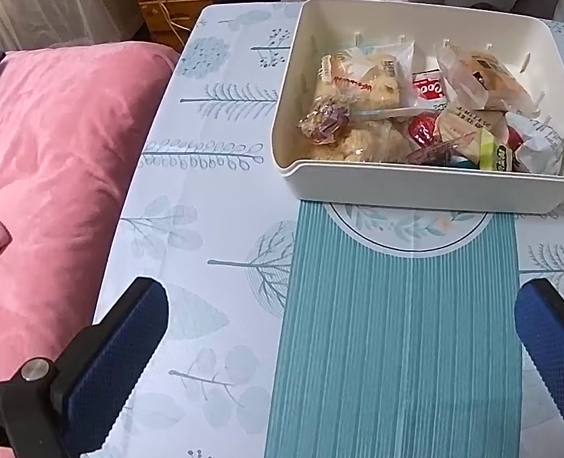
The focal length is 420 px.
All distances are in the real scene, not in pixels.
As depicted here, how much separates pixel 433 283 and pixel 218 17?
1.684 ft

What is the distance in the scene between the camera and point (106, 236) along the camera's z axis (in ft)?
2.243

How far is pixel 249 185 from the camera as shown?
462mm

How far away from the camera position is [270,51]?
1.806 ft

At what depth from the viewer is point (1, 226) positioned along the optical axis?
0.639 meters

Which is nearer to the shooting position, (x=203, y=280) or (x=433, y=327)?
(x=433, y=327)

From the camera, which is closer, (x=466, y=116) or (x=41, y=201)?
(x=466, y=116)

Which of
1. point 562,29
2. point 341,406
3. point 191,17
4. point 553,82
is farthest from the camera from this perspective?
point 191,17

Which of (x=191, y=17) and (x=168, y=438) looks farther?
(x=191, y=17)

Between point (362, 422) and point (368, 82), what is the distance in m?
0.352

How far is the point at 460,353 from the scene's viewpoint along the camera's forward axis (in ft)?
1.166

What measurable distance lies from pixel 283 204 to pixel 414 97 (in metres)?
0.187

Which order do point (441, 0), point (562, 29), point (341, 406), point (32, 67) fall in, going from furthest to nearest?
point (32, 67) > point (441, 0) > point (562, 29) > point (341, 406)

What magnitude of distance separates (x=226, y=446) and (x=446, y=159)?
1.145 ft

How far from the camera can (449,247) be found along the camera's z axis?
0.398 meters

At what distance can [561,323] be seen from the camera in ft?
0.271

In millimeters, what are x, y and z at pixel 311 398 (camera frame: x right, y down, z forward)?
(23, 157, 361)

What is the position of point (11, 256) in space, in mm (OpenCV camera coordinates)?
(-478, 67, 622)

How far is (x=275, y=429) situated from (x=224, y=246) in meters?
0.192

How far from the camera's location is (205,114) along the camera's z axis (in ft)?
1.690

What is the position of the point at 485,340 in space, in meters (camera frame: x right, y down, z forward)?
(0.188, 0.113, 0.355)

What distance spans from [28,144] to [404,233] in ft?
2.425

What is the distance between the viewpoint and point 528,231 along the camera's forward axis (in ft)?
1.280
